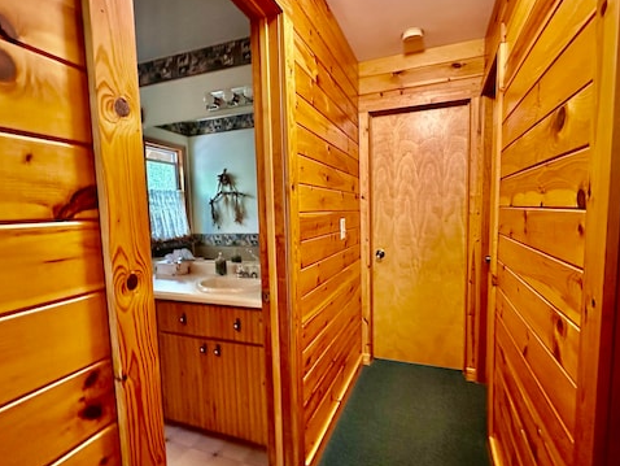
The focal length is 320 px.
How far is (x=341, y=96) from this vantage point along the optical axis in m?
2.13

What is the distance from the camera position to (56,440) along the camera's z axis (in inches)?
20.7

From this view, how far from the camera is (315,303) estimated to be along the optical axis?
165 centimetres

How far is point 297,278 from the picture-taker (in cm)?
138

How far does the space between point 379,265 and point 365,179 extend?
73cm

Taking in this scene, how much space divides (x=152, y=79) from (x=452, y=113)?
2.17m

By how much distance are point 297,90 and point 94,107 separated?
1.00 metres

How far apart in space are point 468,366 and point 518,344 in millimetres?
1457

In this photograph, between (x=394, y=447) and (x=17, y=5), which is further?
(x=394, y=447)

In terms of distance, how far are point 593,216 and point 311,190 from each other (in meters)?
1.09

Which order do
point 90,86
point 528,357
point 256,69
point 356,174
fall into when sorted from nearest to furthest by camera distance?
point 90,86
point 528,357
point 256,69
point 356,174

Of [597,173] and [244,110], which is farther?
[244,110]

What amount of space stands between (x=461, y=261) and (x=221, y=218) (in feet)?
6.18

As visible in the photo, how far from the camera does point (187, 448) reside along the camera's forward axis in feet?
5.87

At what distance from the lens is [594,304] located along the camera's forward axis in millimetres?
653

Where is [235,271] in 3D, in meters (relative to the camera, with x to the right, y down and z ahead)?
(-0.52, 0.28, 2.22)

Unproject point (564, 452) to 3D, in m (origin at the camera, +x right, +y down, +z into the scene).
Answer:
(0.64, 0.55, 0.80)

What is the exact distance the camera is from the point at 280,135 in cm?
130

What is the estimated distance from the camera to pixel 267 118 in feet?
4.25

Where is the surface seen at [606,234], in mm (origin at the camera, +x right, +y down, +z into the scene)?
(570, 4, 626)

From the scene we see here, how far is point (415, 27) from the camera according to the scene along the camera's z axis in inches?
83.0

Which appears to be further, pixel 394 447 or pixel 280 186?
pixel 394 447

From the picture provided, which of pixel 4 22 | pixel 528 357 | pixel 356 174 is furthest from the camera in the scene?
pixel 356 174
